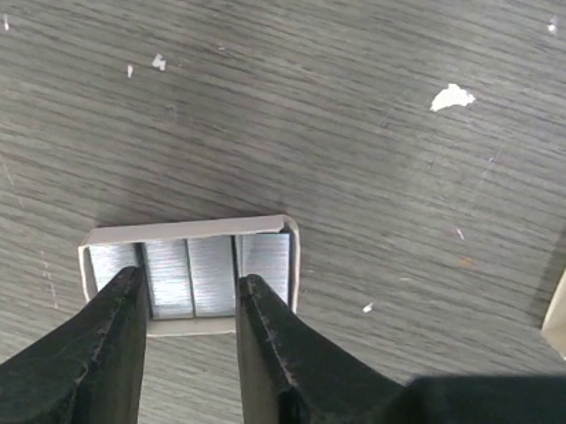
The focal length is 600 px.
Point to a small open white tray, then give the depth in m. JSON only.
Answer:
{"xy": [187, 238], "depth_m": 0.158}

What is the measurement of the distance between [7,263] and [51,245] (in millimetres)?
16

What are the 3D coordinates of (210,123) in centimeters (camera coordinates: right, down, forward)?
(-2.0, -2.4, 15.8)

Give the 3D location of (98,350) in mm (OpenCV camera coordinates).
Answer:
(-29, 22, 89)

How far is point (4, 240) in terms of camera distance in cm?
16.8

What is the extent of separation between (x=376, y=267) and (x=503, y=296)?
3.7 cm

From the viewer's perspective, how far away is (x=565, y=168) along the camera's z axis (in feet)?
0.541

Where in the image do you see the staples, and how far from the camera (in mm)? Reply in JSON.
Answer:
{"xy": [174, 291], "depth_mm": 163}

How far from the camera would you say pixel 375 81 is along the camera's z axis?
15.6 cm

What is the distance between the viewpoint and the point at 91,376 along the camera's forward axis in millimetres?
79

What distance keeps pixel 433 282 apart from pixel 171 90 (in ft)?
0.298

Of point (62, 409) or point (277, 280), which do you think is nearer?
point (62, 409)

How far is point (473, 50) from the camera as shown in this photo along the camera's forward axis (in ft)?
0.505

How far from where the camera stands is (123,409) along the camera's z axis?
10.1 cm

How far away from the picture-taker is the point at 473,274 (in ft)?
0.575

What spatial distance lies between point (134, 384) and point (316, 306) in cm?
7.3

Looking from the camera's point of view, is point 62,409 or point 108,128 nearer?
point 62,409

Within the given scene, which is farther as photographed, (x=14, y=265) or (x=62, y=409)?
(x=14, y=265)

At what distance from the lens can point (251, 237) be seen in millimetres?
157
